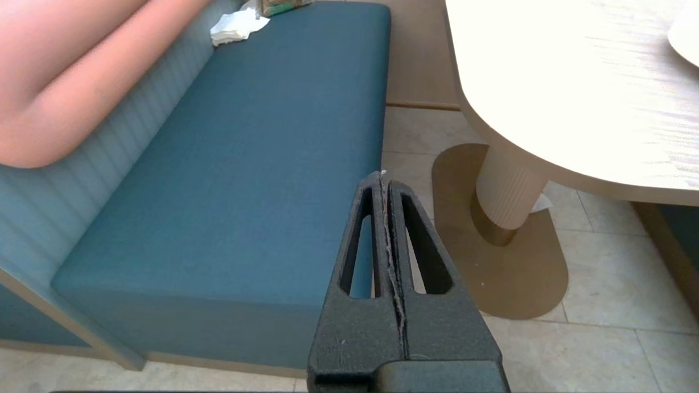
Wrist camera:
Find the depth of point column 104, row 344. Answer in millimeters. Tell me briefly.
The distance between the lens and point column 104, row 344 is 656mm.
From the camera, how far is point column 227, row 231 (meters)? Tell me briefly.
Seen from the camera, point column 227, row 231 lies at a depth of 0.575m.
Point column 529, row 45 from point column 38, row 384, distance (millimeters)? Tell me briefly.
The distance of point column 529, row 45 from point column 38, row 384 is about 1178mm.
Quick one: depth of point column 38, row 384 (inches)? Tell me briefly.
Relative to the camera, point column 38, row 384 sits at a depth of 32.7in.
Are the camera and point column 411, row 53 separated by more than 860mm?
yep
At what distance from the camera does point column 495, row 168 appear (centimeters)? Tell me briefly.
The depth of point column 495, row 168 is 98.8cm.
